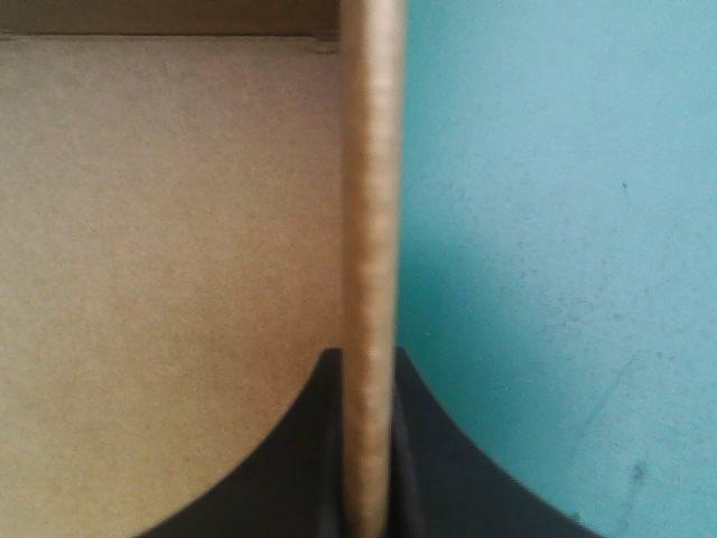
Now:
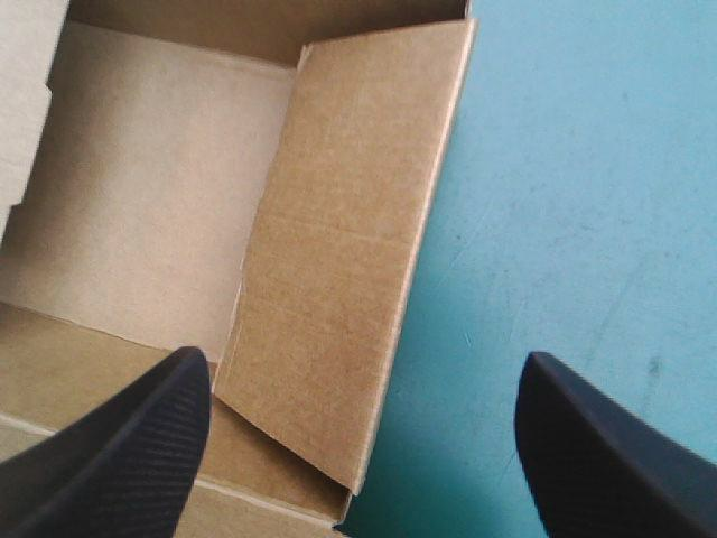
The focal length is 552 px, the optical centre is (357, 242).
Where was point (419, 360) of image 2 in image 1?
hidden
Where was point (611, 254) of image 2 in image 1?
[600, 349]
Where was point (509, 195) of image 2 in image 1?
[500, 279]
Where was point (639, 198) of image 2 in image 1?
[633, 294]
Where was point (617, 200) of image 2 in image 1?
[610, 293]
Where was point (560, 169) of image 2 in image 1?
[553, 258]
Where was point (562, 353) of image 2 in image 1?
[543, 446]
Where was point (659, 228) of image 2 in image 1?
[652, 326]
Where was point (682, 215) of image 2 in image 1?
[678, 316]
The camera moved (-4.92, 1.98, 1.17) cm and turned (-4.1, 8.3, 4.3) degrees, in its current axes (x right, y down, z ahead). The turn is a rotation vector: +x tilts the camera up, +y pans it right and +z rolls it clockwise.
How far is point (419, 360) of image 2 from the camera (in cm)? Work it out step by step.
Match in image 1: hidden, so can't triangulate
Depth by eye ~ 30.4 cm
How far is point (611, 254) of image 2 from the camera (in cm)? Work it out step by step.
Match in image 1: (600, 349)
Lens distortion: small
With the camera's turn undone = (600, 349) rotated by (4.1, -8.3, -4.3) degrees = (513, 290)
Parallax in x = 513 - 611 = -98 px
Pixels from centre = 513 - 357 = 156 px
Depth = (focal length * move right - pixels from centre * move ahead) / parallax = (552 * (-4.92) - 156 * 1.17) / (-98) = (-2715.84 - 182.52) / (-98) = -2898.36 / (-98) = 29.6 cm
